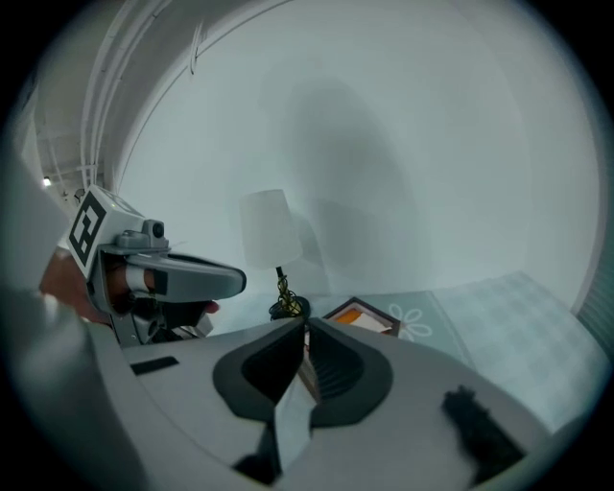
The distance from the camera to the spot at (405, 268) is 39.4 centimeters.
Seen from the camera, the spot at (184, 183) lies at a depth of 58.2 centimeters.
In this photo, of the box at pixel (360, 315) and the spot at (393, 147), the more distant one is the spot at (393, 147).
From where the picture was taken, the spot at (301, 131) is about 37.4 centimeters away.
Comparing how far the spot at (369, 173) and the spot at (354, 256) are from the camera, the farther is the spot at (354, 256).
